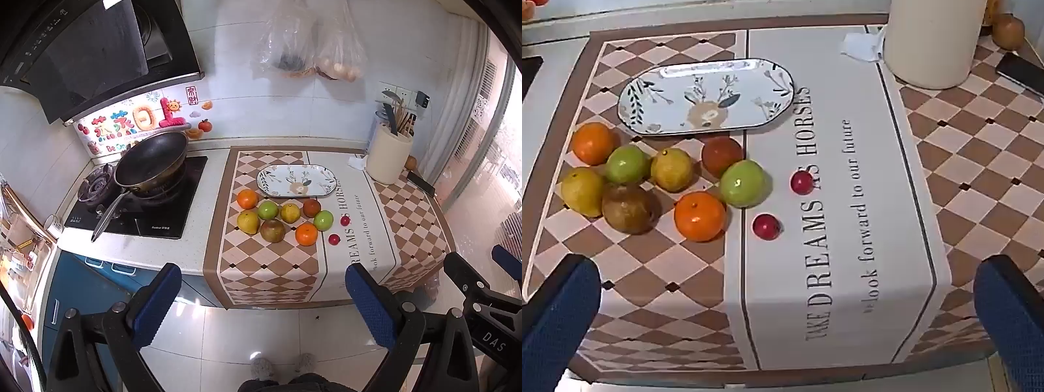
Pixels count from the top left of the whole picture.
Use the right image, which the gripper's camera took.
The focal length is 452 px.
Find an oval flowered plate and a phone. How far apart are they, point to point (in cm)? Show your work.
Oval flowered plate: pixel (704, 96), depth ~ 69.7 cm
Phone: pixel (1036, 80), depth ~ 70.7 cm
Gap in the image plane ~ 57.0 cm
Depth gap = 70.7 - 69.7 = 1.0 cm
Straight-line distance = sqrt(gap in the image plane**2 + depth gap**2) = sqrt(57.0**2 + 1.0**2) = 57.0 cm
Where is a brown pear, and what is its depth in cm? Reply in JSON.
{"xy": [629, 209], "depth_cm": 50.9}
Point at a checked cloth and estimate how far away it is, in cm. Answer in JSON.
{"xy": [659, 304], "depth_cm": 47.7}
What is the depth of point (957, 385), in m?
1.04
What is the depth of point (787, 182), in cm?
59.0
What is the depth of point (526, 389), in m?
0.07
